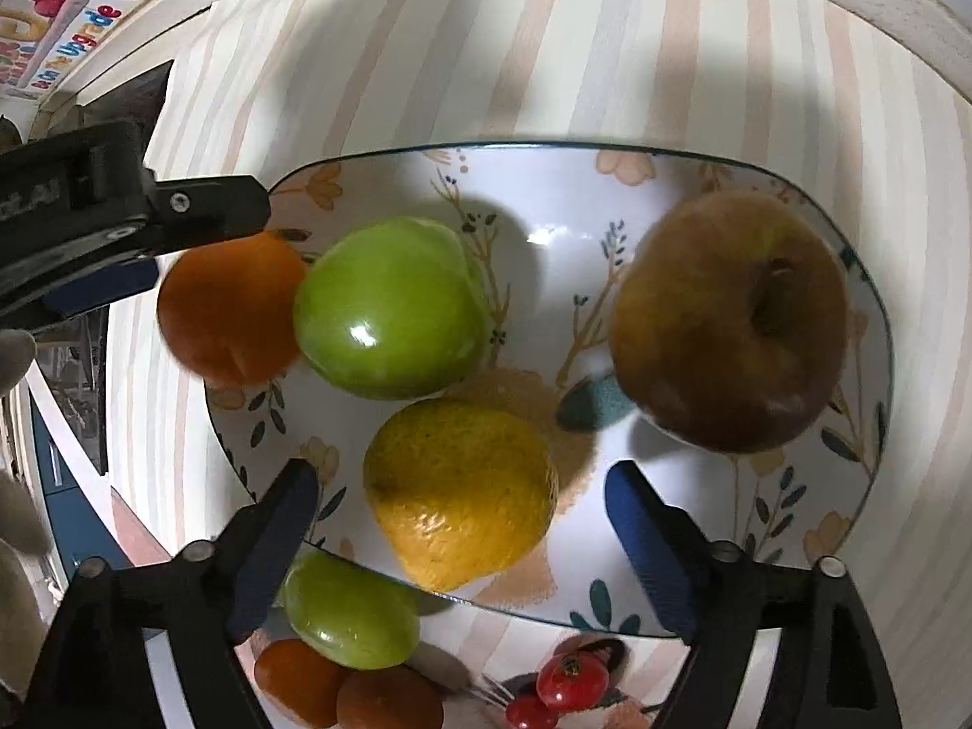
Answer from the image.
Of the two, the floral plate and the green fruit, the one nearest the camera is the floral plate.
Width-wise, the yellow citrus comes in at 5.1 cm.
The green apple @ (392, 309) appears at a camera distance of 10.7 cm.
